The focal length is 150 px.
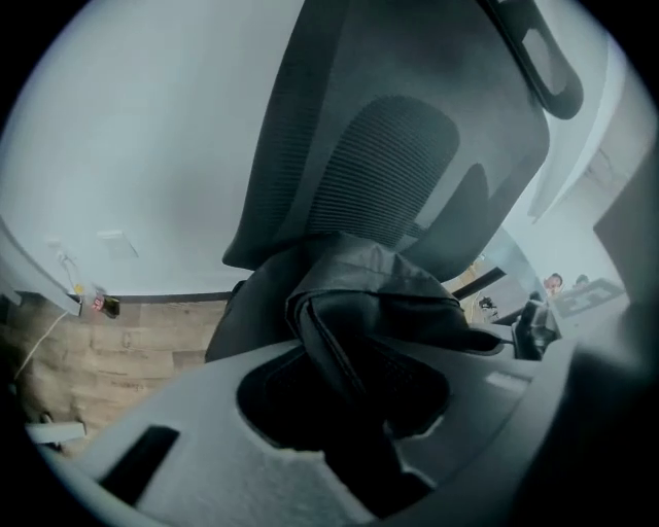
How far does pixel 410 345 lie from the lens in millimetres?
76

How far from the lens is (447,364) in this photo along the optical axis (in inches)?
2.14

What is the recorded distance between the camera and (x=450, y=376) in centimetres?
4.7
